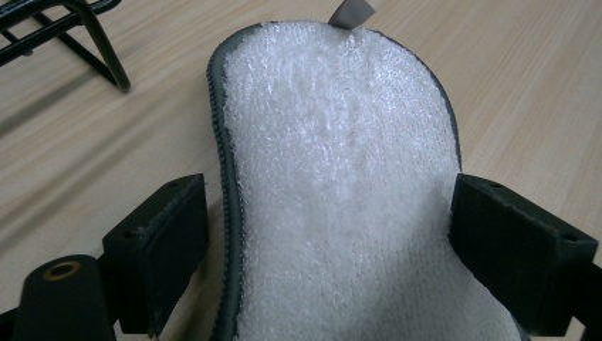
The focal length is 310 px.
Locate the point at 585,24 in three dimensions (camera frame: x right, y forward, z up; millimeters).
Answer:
(162, 175, 83)

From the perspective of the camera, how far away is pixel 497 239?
7.5cm

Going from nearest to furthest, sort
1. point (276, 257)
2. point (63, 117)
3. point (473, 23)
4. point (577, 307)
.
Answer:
1. point (577, 307)
2. point (276, 257)
3. point (63, 117)
4. point (473, 23)

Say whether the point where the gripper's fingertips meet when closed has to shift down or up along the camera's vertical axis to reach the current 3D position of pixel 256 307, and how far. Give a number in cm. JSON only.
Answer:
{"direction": "down", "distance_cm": 2.7}

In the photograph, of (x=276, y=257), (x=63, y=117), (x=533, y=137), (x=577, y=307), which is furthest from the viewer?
(x=533, y=137)

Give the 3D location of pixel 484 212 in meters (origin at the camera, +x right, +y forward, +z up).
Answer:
(0.047, 0.079, -0.011)

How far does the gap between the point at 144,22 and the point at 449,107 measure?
0.436 ft

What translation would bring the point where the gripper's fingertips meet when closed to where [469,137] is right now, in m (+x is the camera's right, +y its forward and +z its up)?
(0.064, 0.020, 0.022)

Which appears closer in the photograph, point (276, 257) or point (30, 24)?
point (276, 257)

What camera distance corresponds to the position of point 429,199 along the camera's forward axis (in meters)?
0.096

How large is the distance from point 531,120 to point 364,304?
0.124 metres

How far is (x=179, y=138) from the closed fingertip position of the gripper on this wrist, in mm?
59

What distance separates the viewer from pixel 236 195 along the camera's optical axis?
0.291 feet

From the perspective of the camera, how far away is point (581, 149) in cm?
14.0

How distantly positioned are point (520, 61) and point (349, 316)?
15.7 centimetres

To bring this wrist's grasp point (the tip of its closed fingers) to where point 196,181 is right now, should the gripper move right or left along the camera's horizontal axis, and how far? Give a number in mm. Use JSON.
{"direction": "left", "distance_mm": 38}

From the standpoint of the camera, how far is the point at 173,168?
0.111m

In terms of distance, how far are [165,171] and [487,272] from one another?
4.12 inches

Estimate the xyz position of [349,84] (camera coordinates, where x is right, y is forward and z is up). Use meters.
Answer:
(0.017, 0.108, 0.030)

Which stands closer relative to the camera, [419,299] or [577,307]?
[577,307]

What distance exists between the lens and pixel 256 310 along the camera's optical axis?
77 mm

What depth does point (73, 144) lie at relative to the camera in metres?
0.109

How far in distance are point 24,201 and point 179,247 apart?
0.068m

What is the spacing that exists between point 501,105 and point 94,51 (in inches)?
7.10

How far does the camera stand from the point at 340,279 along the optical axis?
3.28 inches

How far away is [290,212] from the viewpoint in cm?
8.9

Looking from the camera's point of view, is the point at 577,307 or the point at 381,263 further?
the point at 381,263
